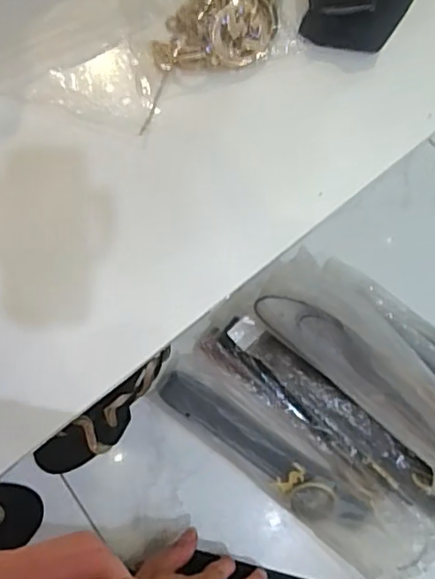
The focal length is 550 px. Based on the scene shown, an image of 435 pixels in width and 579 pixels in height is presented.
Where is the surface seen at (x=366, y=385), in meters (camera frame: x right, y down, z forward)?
(0.133, 0.084, 0.539)

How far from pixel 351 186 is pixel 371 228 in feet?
1.124

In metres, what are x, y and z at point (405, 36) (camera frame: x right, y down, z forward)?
(0.135, -0.185, 0.399)

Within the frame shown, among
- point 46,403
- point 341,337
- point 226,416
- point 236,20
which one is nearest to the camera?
point 46,403

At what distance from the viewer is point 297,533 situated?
24.90 inches

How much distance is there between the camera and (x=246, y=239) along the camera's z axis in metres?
0.367

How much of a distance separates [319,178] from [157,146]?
112 mm

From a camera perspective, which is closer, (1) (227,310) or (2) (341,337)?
(2) (341,337)

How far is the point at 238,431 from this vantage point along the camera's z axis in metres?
0.616

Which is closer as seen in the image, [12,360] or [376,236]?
[12,360]

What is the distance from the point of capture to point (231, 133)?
37.8 centimetres

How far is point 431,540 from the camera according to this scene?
0.627 m

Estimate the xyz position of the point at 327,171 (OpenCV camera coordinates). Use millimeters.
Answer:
(73, -82, 376)

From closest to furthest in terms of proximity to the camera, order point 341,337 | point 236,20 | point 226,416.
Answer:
point 236,20 < point 341,337 < point 226,416

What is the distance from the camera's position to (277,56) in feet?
1.271

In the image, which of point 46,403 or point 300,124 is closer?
point 46,403

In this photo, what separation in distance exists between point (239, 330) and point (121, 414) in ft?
0.520

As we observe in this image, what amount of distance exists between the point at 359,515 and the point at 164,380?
23.7 cm

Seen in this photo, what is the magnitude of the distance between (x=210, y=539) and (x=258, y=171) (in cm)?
42.6

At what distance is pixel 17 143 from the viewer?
365 millimetres

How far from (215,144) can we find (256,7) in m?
0.104

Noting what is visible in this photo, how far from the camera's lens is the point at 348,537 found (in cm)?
60.7

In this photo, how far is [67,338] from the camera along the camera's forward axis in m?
0.344
